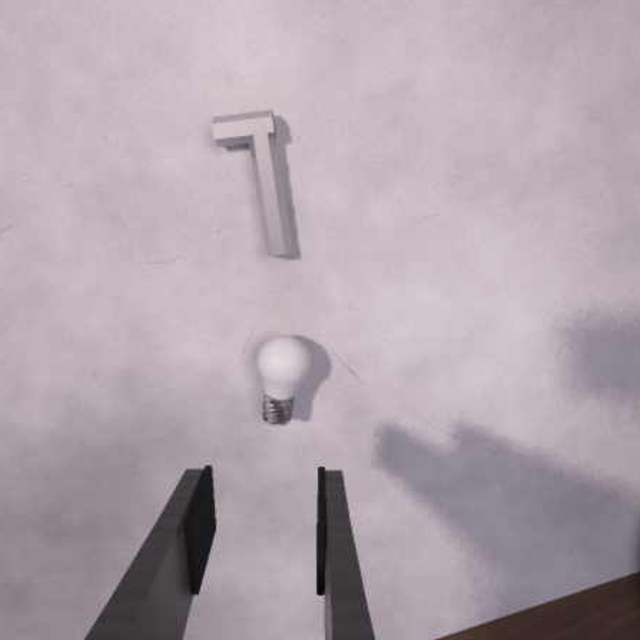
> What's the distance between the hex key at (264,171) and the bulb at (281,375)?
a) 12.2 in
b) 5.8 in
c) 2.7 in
c)
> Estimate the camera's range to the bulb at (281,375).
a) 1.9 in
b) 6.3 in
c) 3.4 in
b)
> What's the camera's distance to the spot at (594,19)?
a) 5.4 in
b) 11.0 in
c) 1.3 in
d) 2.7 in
a)
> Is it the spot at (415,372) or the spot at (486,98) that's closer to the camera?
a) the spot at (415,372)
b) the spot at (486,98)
b)
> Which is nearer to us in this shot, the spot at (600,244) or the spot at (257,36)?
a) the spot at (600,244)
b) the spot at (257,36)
b)
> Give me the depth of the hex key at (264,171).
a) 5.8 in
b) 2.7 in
a)
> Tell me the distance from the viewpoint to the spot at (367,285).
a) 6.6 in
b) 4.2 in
a)
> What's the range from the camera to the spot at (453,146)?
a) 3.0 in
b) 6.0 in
b)
